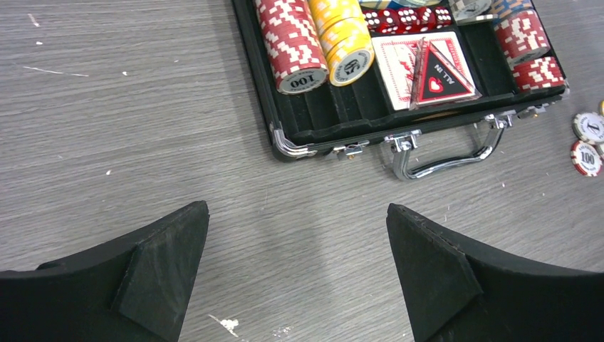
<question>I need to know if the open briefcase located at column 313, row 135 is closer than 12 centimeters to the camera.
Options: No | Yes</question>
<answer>No</answer>
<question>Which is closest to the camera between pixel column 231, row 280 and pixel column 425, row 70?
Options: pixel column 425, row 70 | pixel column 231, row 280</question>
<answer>pixel column 231, row 280</answer>
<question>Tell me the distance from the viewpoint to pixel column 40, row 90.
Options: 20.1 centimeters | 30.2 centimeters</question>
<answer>20.1 centimeters</answer>
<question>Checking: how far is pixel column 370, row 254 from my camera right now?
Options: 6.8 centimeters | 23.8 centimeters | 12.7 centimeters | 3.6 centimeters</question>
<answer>23.8 centimeters</answer>
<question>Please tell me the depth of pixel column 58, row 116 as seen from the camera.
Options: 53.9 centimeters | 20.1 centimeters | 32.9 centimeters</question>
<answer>20.1 centimeters</answer>
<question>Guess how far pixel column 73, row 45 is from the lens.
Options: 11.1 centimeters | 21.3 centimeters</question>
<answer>21.3 centimeters</answer>
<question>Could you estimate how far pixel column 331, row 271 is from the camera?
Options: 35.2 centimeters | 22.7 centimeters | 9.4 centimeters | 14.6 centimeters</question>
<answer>22.7 centimeters</answer>
